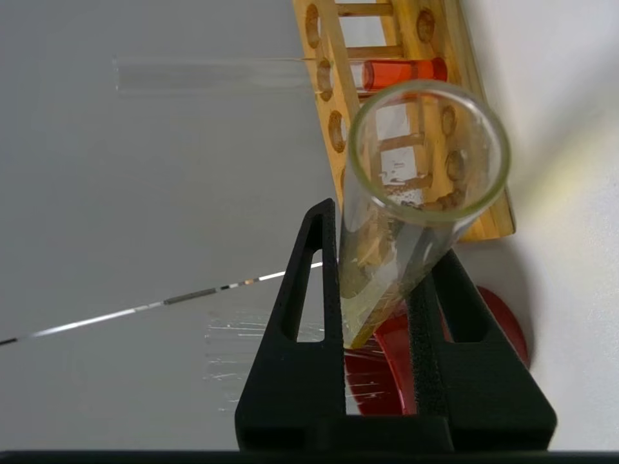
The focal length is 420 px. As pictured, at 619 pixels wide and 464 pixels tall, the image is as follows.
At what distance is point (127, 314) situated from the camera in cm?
37.9

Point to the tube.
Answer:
[418,194]

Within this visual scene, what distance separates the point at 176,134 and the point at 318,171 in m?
0.143

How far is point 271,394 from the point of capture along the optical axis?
0.074m

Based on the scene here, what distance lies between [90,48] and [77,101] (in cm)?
5.1

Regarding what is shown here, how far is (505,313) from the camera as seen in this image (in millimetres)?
243

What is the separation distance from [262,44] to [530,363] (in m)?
0.375

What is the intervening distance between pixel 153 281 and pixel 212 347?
8.1 centimetres

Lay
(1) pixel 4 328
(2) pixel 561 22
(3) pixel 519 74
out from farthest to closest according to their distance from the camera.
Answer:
(1) pixel 4 328 → (3) pixel 519 74 → (2) pixel 561 22

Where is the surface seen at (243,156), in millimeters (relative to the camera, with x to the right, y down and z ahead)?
(-65, -74, 415)

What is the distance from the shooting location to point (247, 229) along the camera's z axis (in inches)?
16.20

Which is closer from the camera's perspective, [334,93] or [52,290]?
[334,93]

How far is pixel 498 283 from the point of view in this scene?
0.250 metres

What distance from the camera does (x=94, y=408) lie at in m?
0.367

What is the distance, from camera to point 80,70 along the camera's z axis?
15.02 inches

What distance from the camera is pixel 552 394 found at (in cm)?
22.8

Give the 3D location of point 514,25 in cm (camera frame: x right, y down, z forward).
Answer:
(10.3, -10.3, 20.1)

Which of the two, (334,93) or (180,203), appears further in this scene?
(180,203)
